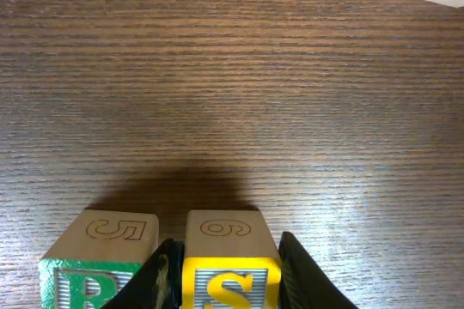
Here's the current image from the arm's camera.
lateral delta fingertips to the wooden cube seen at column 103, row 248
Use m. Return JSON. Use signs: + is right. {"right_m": -0.036}
